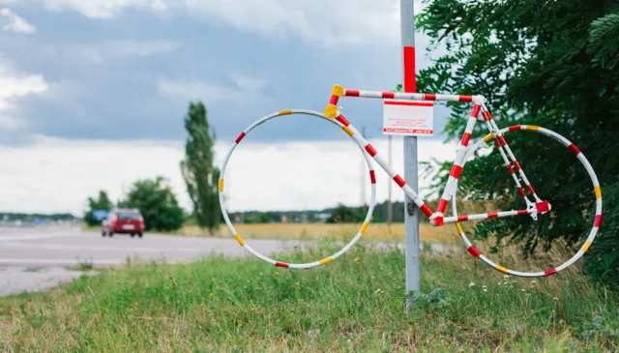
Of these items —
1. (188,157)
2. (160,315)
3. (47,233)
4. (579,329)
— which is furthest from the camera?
(47,233)

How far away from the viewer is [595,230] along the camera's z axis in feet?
16.4

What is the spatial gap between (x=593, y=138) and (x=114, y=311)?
15.5ft

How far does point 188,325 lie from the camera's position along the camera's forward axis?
4977 mm

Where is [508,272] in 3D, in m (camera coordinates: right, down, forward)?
(1.66, 0.80, 5.17)

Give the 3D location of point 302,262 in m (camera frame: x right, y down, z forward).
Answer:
(-0.09, 1.07, 7.68)

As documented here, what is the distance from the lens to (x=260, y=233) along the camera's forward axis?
7297mm

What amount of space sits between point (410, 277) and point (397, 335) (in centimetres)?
78

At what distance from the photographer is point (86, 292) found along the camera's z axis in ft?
25.0

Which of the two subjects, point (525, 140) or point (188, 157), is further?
point (188, 157)

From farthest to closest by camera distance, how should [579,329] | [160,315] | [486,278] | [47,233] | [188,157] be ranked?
[47,233]
[188,157]
[486,278]
[160,315]
[579,329]

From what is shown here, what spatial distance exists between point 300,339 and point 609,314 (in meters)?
2.29

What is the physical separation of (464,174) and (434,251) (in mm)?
2780

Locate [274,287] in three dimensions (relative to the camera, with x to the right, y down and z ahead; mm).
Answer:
(-357, 1125, 6273)

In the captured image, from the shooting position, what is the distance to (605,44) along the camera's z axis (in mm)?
4598

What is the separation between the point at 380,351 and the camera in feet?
13.2

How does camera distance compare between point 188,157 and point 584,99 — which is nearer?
point 584,99

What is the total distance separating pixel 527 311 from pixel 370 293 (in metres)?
1.34

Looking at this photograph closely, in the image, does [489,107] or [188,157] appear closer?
[489,107]

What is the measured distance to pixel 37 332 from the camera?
17.4ft

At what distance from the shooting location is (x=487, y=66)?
621 centimetres

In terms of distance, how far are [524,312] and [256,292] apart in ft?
8.37

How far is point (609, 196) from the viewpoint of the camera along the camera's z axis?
16.5ft
